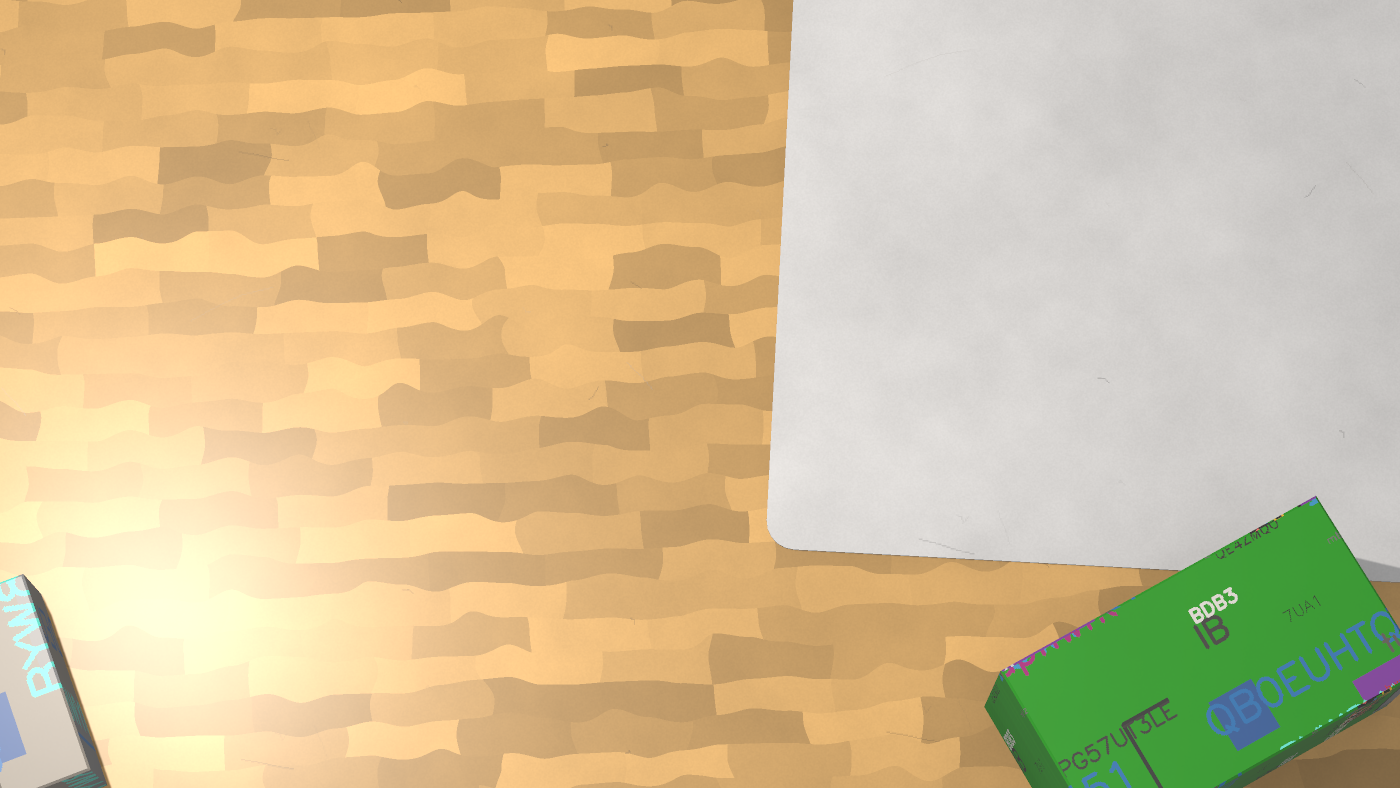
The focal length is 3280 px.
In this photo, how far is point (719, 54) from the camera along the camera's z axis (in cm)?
123.5

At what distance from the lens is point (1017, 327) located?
1.205 m

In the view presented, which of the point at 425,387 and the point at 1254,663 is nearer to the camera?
the point at 1254,663

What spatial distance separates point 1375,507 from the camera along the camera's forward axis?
3.891ft

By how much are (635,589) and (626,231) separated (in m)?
0.136

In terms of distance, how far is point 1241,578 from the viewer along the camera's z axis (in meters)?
1.110

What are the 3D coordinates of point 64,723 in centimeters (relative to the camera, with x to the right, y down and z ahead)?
(-21.9, 11.4, 113.0)

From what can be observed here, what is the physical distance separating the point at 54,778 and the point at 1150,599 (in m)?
0.379

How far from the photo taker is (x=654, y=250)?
47.79 inches

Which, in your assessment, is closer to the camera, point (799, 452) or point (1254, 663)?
point (1254, 663)

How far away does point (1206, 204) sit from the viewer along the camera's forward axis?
3.996ft

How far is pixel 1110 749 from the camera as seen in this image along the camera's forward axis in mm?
1094

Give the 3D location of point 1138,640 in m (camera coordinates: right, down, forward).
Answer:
(0.148, 0.083, 1.104)

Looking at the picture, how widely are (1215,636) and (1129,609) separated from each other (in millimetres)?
30

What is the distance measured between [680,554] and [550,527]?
4.8 cm

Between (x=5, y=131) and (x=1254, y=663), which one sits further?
(x=5, y=131)

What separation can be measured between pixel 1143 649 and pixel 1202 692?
24 millimetres

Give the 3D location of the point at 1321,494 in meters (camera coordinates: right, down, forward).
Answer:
(0.225, 0.036, 1.187)

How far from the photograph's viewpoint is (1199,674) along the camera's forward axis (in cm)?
110.1

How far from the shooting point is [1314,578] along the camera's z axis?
3.643ft

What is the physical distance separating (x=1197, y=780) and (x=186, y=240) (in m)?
0.420
